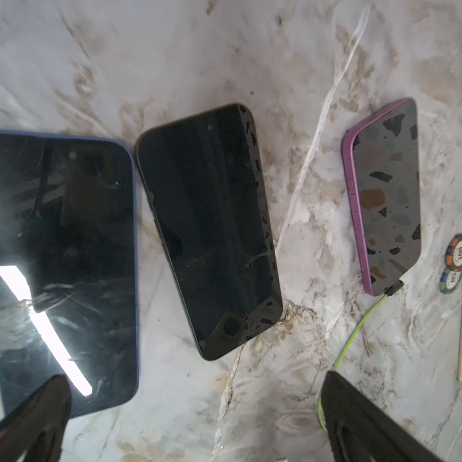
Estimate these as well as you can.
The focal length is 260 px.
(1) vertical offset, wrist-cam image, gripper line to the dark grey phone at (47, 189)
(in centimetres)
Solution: 5.3 up
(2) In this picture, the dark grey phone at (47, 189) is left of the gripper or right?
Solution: left
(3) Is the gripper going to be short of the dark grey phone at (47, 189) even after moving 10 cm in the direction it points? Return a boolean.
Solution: false
